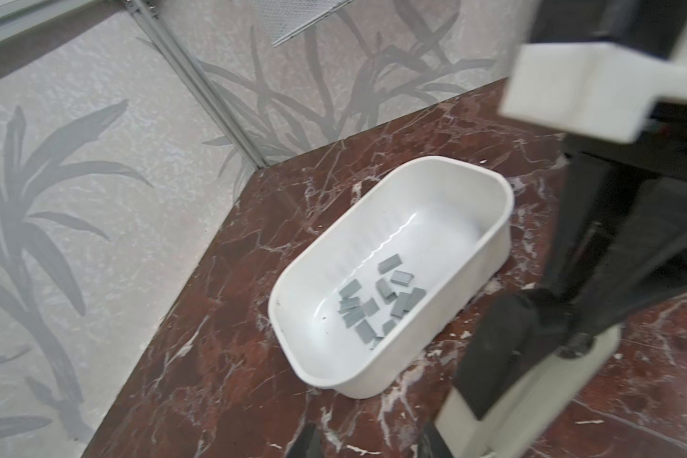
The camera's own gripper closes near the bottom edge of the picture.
**Please estimate how far the white tub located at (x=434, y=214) lies ahead of the gripper tips along its pointing axis. Answer in millimeters. Just the number.**
308

**How far must the arm move sideways so the gripper is aligned with the white tub in millimeters? Just the number. Positive means right.**
85

